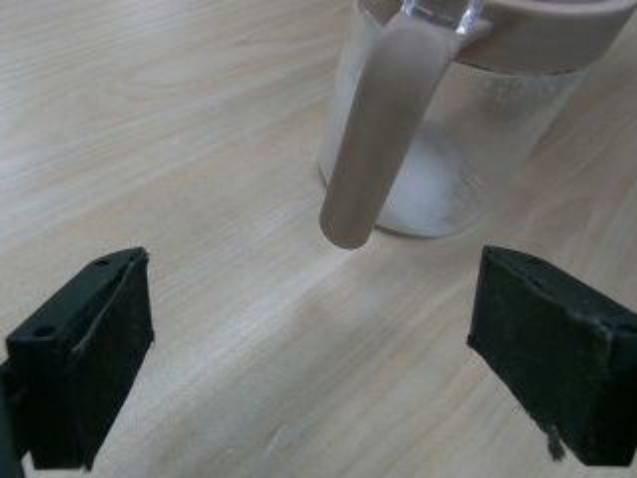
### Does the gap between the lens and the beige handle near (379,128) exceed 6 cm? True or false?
true

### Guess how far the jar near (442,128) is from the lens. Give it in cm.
about 14.1 cm

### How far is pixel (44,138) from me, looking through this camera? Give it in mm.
about 184 mm

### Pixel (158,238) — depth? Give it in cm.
about 16.2 cm

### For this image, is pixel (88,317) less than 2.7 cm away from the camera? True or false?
false

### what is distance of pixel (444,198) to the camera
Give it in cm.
about 16.6 cm

